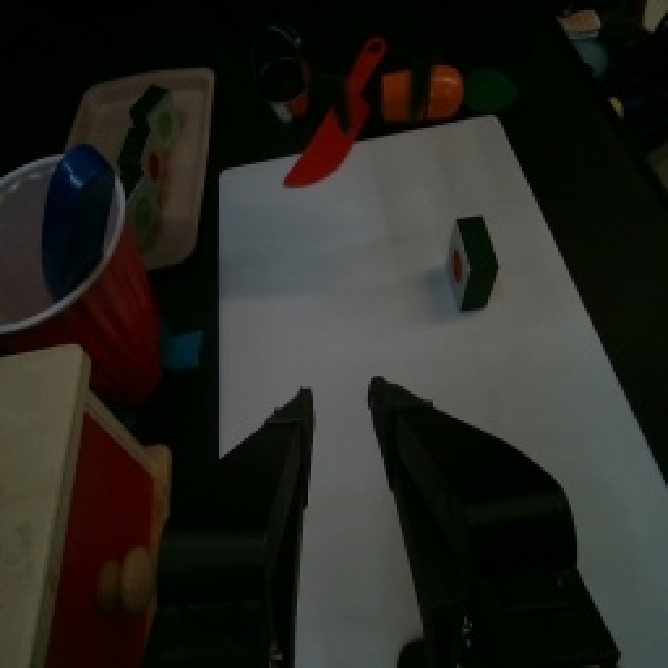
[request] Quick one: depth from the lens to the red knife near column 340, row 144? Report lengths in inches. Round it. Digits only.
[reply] 15
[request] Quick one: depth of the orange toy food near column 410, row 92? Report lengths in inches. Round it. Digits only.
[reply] 14
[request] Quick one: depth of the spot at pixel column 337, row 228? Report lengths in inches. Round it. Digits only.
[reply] 13
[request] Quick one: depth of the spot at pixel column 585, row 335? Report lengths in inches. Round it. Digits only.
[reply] 11
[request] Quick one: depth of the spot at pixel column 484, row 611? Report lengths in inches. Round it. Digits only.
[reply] 3
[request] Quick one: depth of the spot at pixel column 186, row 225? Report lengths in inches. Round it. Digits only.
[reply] 14
